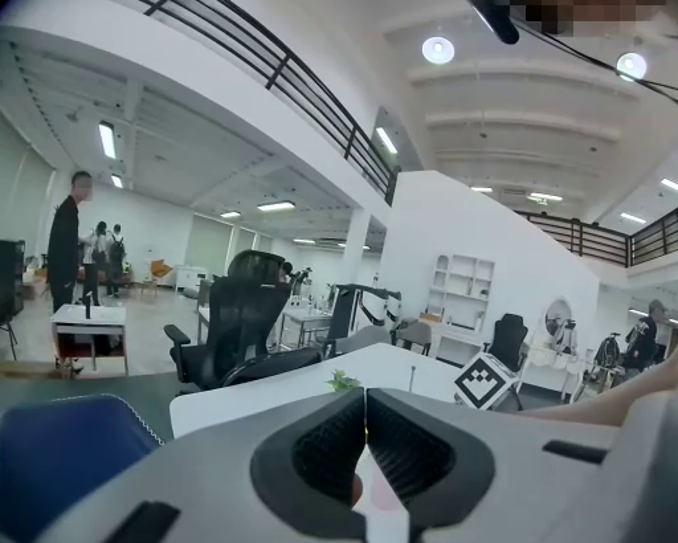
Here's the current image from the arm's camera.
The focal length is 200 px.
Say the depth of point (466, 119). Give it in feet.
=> The estimated depth of point (466, 119) from the camera is 13.2 ft.
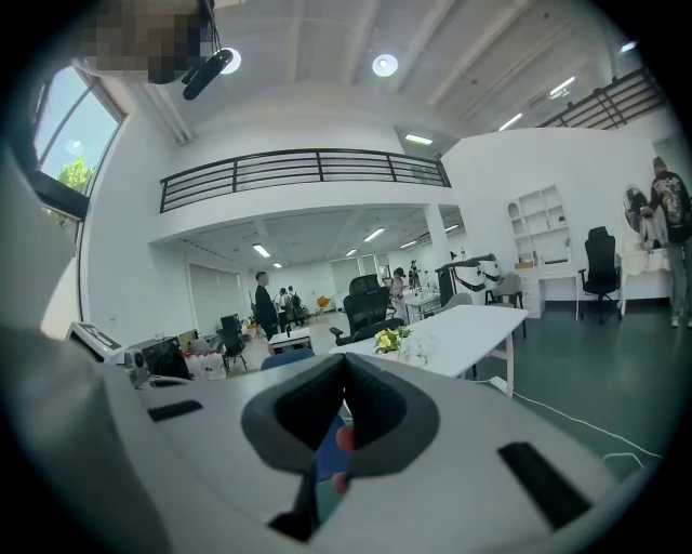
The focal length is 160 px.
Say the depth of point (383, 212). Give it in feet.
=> The estimated depth of point (383, 212) from the camera is 11.9 ft.
